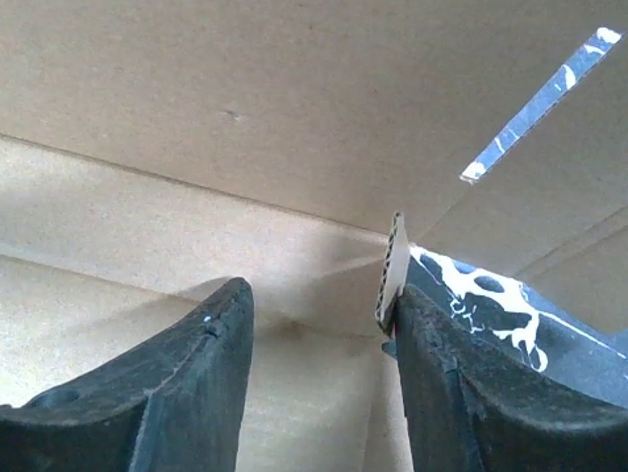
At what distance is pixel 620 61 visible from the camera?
3.50 inches

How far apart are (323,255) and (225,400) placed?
58 mm

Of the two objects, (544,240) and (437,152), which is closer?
(437,152)

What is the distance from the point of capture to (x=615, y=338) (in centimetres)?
17.5

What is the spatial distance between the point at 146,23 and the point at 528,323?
0.437 feet

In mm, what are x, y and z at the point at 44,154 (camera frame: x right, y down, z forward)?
(-72, -22, 152)

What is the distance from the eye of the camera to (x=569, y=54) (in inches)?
3.55

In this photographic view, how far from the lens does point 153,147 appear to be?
14.5cm

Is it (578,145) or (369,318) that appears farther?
(369,318)

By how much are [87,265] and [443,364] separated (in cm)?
9.6

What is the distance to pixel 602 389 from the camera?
16.8cm

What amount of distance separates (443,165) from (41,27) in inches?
3.48

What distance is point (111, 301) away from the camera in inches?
5.68

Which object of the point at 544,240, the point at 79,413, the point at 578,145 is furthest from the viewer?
the point at 544,240

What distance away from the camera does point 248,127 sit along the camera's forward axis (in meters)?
0.13

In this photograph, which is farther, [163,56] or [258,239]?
[258,239]

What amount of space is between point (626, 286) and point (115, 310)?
0.458ft

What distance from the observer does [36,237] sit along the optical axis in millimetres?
145

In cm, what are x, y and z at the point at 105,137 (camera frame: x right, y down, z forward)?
(-5.3, -2.5, 14.5)

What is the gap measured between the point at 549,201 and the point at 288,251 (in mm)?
69

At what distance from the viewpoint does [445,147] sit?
0.395 feet

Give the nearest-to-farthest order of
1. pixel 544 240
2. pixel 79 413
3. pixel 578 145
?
pixel 79 413 < pixel 578 145 < pixel 544 240

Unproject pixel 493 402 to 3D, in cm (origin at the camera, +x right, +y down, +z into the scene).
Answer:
(2.3, 2.1, 7.2)
